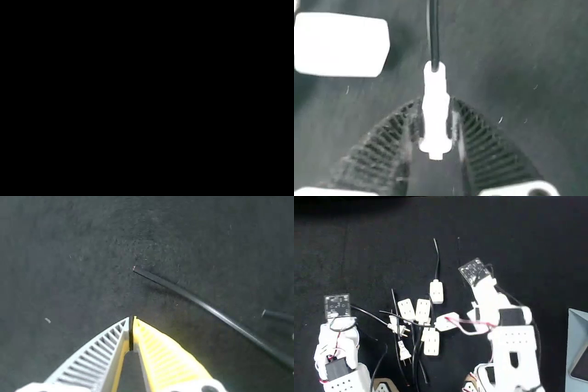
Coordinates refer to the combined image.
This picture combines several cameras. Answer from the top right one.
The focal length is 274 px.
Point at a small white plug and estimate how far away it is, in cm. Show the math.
Location: (435, 90)
Opposite edges: (422, 109), (448, 111)
Span in the image = √((448 − 422)² + (111 − 109)²) = 26 px
True span ≈ 1.2 cm
Depth = focal length × true span ÷ span in the image = 274 × 1.2 ÷ 26 = 12.6 cm
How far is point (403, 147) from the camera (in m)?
0.10
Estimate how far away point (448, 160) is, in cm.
20.1
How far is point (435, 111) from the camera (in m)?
0.12
